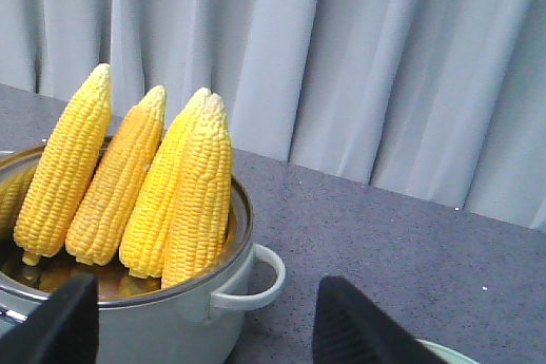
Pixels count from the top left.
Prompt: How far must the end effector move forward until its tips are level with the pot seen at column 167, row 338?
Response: About 7.5 in.

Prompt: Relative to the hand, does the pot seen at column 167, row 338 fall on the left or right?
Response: Confirmed: left.

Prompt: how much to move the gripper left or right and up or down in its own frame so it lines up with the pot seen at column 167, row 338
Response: It's 1.1 in left and 6.0 in down in the gripper's frame.

